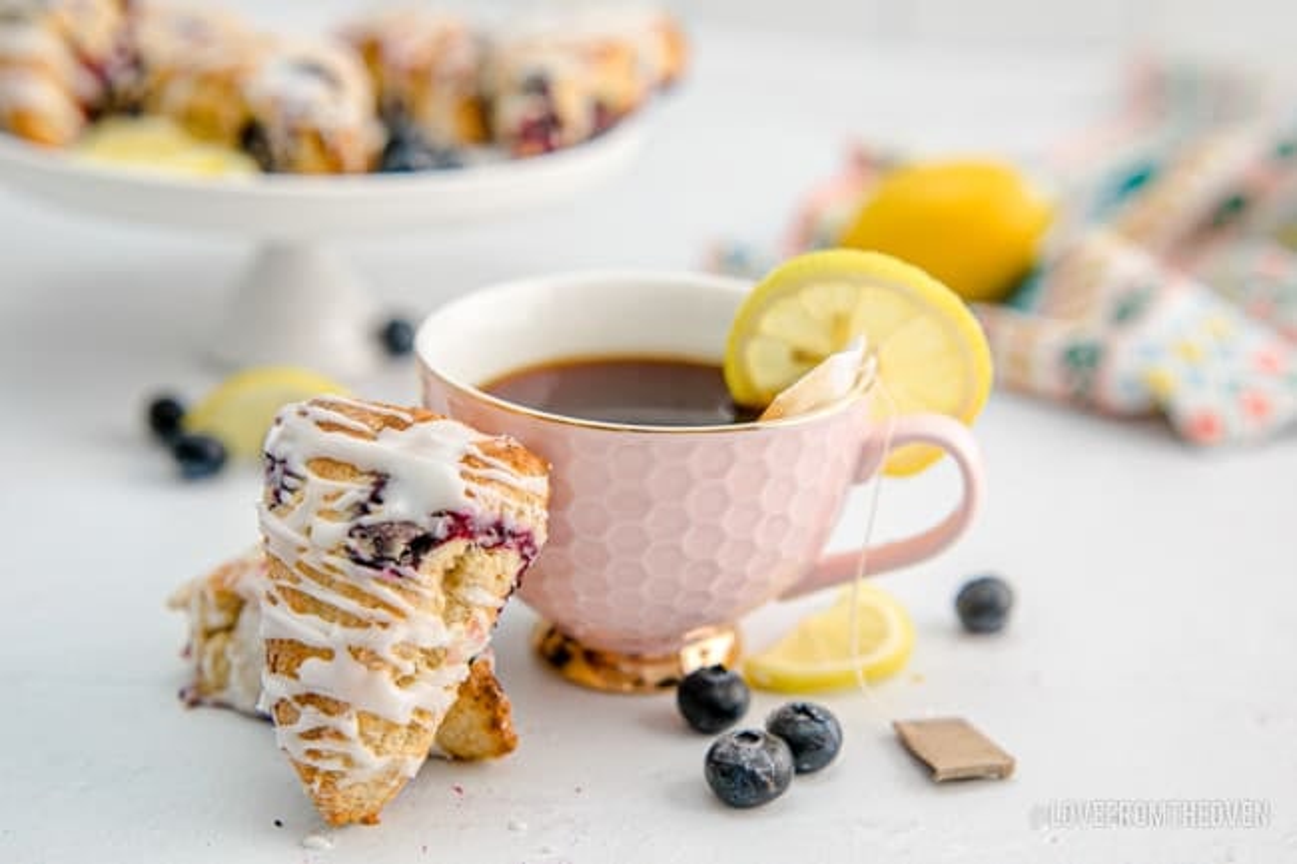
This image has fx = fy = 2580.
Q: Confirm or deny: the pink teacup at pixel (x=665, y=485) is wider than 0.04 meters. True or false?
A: true
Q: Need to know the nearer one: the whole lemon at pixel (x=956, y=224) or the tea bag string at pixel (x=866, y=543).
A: the tea bag string
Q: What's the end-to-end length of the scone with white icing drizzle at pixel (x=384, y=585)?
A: 0.084 meters
